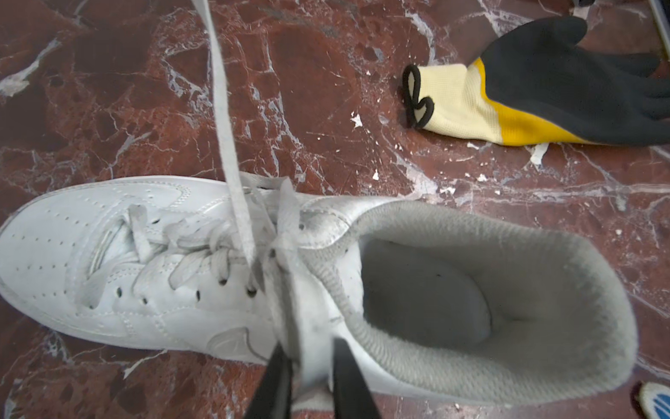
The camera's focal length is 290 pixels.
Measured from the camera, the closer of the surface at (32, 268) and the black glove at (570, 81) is the surface at (32, 268).
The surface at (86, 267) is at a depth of 122 millimetres.
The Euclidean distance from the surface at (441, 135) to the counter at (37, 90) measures 345 millimetres.
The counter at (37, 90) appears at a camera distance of 218 millimetres.
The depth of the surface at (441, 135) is 253 millimetres.
